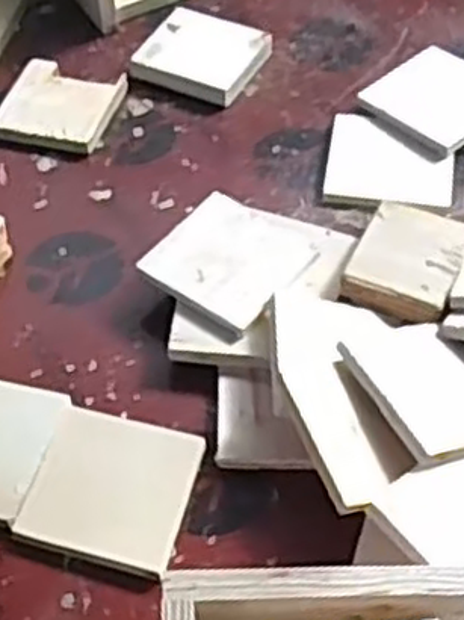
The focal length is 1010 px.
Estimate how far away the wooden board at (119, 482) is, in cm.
59.6
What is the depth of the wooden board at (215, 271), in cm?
67.2
